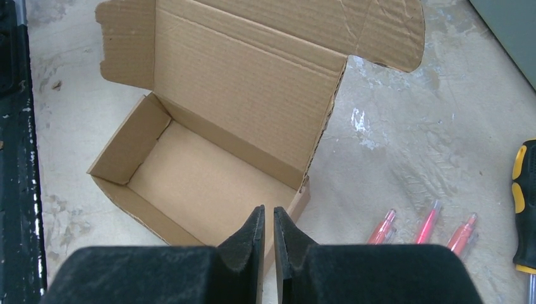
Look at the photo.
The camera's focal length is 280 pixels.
On the horizontal axis of the image, the gripper is positioned relative to the black-and-yellow-handled screwdriver at pixel <523, 174> on the left.
Toward the black-and-yellow-handled screwdriver at pixel <523, 174>, the plain brown thin-cardboard paper box at pixel <237, 61> must move in the image in this vertical direction: down.
The black-and-yellow-handled screwdriver at pixel <523, 174>, as compared with the plain brown thin-cardboard paper box at pixel <237, 61>, is found further to the right in the image.
